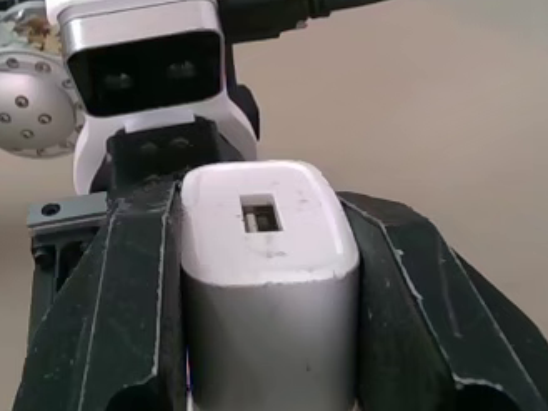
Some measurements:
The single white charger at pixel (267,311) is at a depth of 77 millimeters.
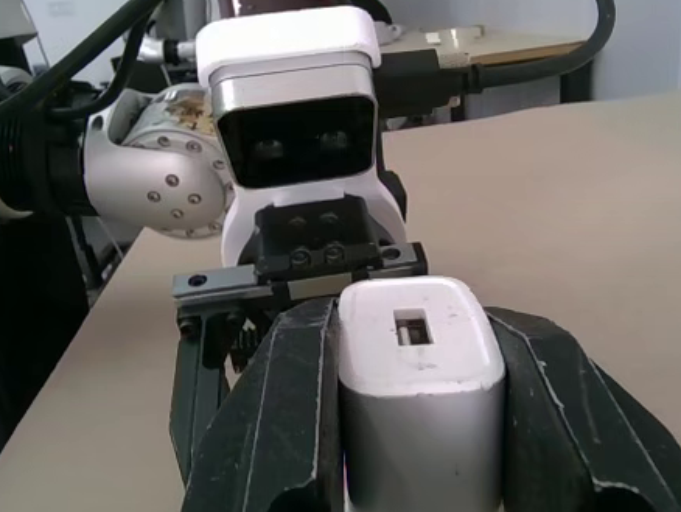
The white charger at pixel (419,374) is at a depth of 75 millimeters.
